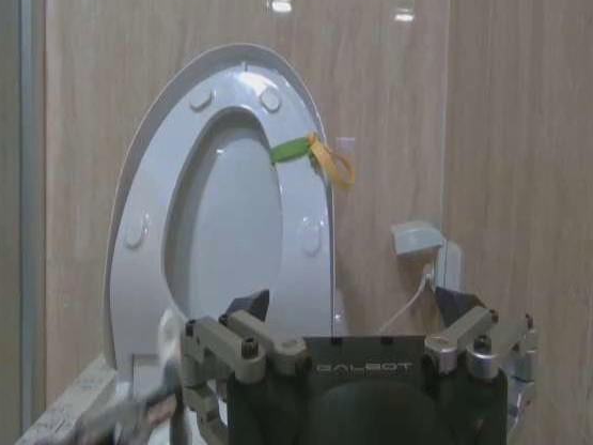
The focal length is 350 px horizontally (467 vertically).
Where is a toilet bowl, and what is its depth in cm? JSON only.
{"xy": [215, 225], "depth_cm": 64.6}
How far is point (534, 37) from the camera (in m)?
0.522
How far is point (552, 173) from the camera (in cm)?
46.9
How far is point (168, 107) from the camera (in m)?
0.652
